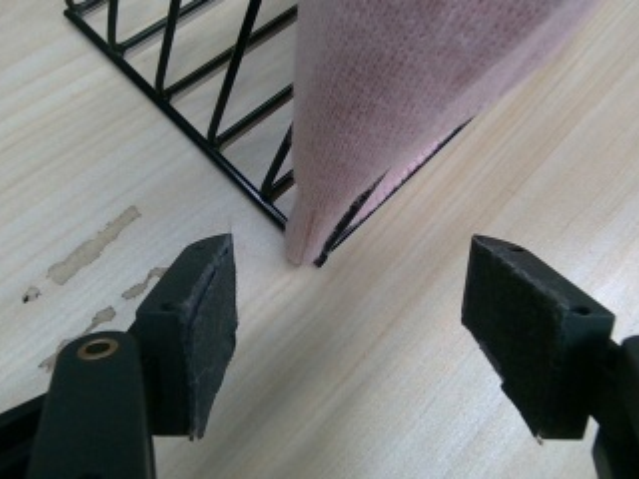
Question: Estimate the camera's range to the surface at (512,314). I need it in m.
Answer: 0.085

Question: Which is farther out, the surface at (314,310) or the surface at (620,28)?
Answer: surface at (620,28)

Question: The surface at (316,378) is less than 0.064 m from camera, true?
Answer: no

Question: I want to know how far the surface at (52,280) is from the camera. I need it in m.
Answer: 0.155

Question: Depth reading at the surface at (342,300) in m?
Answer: 0.165

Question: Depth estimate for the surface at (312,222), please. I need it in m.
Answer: 0.129

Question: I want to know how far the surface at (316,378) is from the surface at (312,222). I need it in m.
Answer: 0.060

